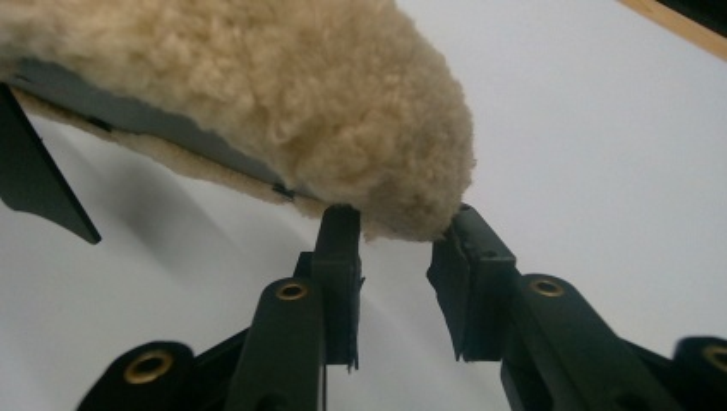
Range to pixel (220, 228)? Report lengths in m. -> 0.201 m
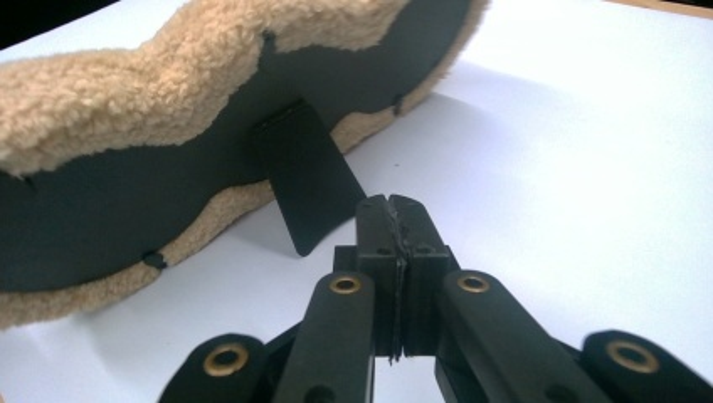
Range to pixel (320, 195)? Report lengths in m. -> 0.194 m
